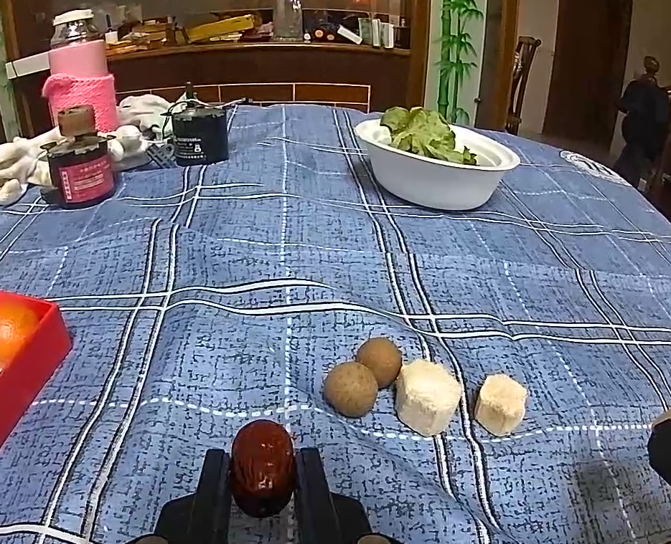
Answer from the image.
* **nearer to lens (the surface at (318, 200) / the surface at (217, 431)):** the surface at (217, 431)
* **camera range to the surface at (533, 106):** 424 centimetres
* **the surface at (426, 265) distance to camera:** 29 centimetres
